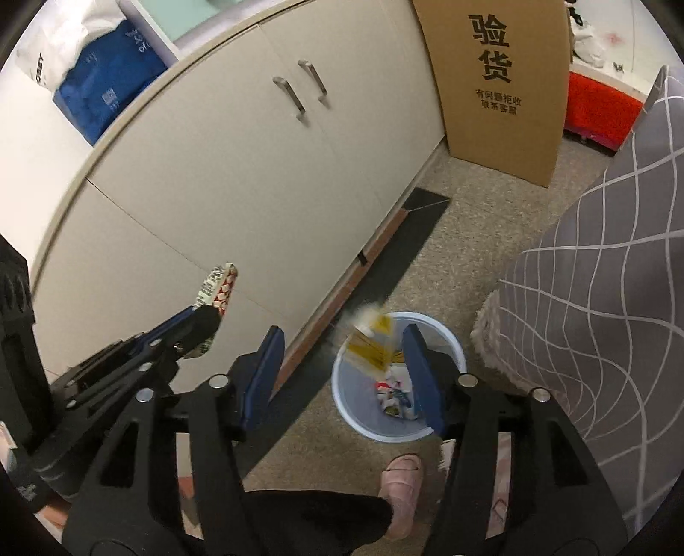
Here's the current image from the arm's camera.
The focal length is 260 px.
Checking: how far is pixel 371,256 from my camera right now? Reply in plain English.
It's roughly 87.2 cm from the lens.
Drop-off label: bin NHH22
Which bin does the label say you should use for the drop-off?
The label says to use bin NHH22.
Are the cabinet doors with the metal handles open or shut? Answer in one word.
Shut
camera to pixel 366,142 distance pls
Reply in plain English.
Somewhere near 63.0 cm.
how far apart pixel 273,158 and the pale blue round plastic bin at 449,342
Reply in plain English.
approx 47.4 cm
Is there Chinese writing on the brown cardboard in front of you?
Yes, there are dark Chinese characters printed on the cardboard.
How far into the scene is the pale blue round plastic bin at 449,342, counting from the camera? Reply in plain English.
The camera is 43.3 cm from the pale blue round plastic bin at 449,342.
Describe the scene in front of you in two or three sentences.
I am looking down at a speckled floor beside a curved run of pale cabinets, with a round plastic bin below me and a yellowish item blurred above it. A brown cardboard piece with Chinese writing stands at the back, and a grey fabric with white grid lines hangs on the right. Someone's foot in a pink shoe is visible near the bottom, between the parts of your gripper.
